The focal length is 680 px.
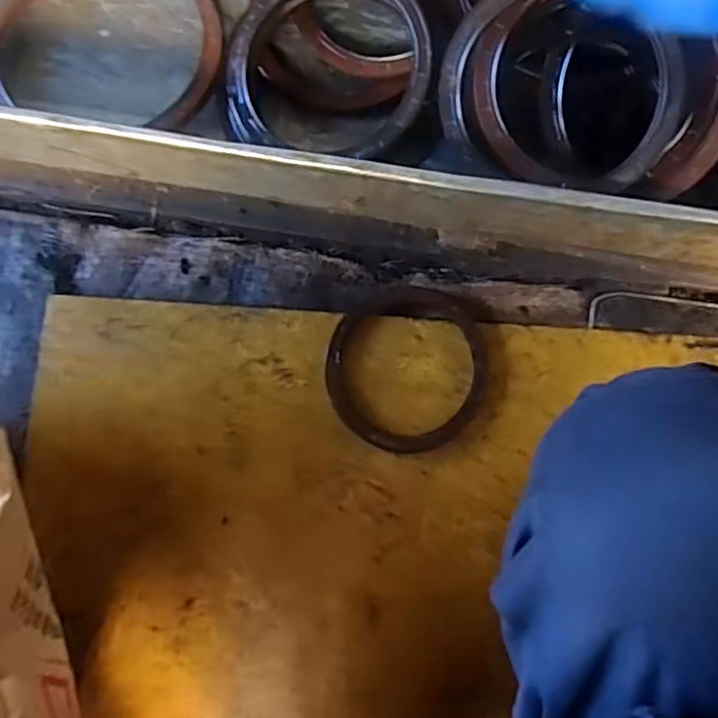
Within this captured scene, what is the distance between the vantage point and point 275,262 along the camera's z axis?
0.64m

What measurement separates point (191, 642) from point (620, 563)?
49.2cm

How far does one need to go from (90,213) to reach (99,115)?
146mm

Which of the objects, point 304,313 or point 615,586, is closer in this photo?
point 615,586

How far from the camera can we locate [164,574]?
634 millimetres

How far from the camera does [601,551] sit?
0.781 feet

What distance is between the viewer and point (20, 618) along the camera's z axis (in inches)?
20.47

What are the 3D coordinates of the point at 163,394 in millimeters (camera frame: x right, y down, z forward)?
(-173, 26, 630)

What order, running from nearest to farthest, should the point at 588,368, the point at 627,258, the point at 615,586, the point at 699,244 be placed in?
the point at 615,586
the point at 699,244
the point at 627,258
the point at 588,368

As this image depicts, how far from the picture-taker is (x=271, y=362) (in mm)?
631

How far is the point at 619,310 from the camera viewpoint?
612mm

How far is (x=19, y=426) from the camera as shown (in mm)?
670

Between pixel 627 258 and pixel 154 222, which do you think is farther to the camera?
pixel 154 222

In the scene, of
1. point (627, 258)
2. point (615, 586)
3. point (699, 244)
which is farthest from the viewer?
point (627, 258)

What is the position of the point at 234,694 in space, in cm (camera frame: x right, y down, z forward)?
(-10.2, 27.4, 63.3)

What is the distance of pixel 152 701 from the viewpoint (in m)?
0.64

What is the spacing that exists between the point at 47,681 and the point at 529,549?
0.40m

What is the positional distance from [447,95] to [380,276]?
222mm

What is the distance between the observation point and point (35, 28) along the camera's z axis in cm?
52.0

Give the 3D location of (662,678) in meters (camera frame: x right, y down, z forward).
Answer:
(0.099, 0.101, 0.233)

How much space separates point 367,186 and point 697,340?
0.36 meters

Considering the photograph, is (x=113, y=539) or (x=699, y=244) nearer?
(x=699, y=244)

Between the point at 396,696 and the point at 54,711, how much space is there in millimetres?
266
